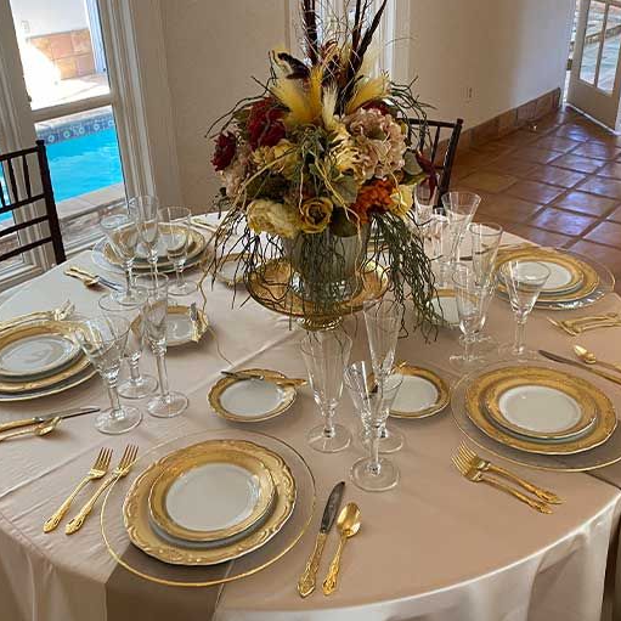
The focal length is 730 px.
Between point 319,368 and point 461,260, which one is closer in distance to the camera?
point 319,368

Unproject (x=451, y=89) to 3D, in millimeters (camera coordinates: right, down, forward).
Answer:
(837, -1314, 4333)

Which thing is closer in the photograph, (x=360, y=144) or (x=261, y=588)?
(x=261, y=588)

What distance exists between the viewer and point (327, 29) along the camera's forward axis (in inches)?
56.9

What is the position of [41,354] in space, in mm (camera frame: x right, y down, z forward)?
(-526, 86, 1426)

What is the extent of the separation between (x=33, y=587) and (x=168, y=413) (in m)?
0.35

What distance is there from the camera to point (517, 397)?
4.09ft

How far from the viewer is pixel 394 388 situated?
3.46 ft

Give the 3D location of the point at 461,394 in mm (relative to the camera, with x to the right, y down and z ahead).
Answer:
(257, 143, 1257)

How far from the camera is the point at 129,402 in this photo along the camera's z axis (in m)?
1.31

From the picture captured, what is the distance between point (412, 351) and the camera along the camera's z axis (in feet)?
4.60

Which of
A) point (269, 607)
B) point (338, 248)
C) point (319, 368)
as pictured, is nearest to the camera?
point (269, 607)

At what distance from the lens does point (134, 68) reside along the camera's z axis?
2684mm

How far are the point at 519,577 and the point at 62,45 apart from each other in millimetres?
2345

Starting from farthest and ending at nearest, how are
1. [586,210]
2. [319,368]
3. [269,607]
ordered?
[586,210]
[319,368]
[269,607]

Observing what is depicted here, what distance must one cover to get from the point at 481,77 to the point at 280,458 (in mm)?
3972

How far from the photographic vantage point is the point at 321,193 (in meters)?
1.20

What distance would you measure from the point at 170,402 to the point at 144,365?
149 mm

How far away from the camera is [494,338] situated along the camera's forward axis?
1435 millimetres

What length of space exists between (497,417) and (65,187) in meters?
2.22

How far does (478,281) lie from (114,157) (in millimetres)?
1997

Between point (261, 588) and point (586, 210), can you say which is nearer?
point (261, 588)

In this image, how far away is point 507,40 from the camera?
4.63 meters
